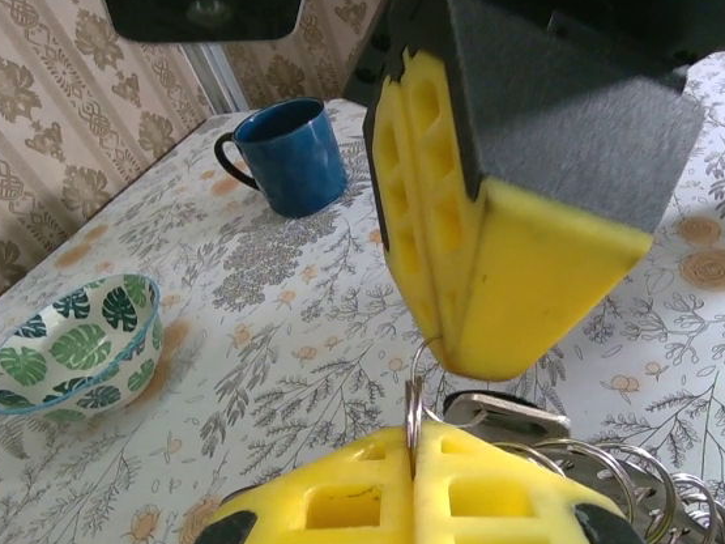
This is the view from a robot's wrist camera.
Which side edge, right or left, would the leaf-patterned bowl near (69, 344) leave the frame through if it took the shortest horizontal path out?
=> Left
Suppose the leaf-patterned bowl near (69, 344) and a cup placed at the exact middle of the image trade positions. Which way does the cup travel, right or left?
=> Left
